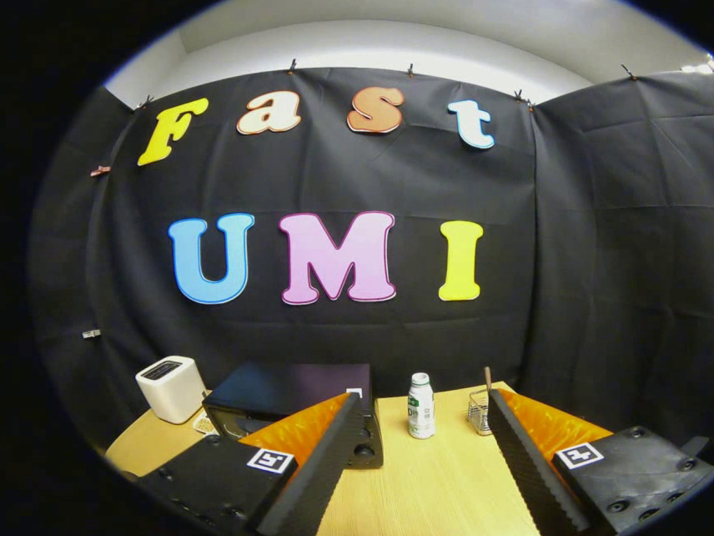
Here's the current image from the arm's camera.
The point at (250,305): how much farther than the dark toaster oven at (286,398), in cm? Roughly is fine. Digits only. 40
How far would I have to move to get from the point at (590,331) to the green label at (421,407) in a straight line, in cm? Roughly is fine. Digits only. 72
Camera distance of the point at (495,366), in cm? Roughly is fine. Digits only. 94
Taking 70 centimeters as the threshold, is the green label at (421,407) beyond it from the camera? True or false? False.
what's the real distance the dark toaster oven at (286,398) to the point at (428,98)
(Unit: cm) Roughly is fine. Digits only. 127
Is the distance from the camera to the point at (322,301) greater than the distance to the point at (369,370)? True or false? True.
